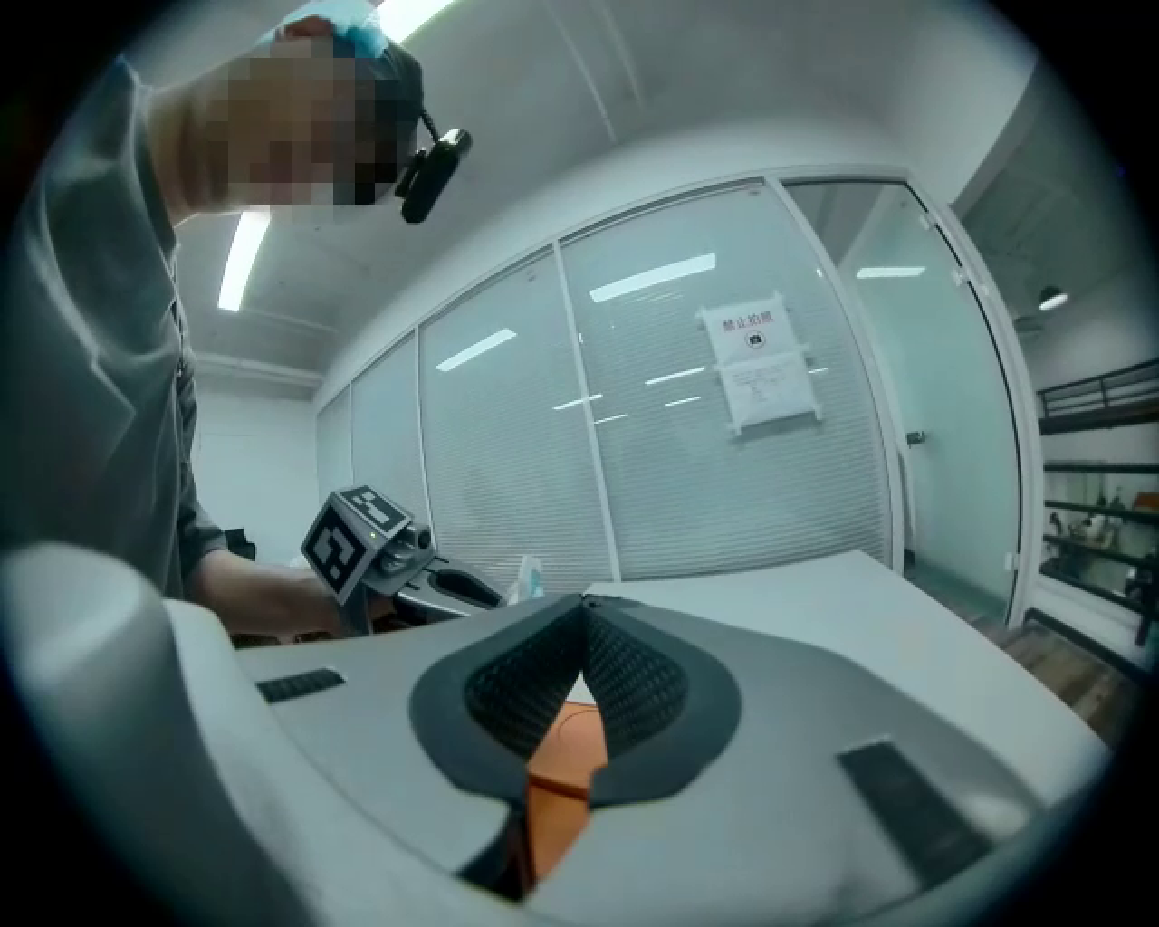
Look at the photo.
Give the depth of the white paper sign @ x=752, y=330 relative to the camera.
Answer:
Approximately 853 millimetres.
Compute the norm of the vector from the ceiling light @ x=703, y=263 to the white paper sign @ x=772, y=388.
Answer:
Approximately 587 millimetres.
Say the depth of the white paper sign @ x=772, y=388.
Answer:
Approximately 834 millimetres.
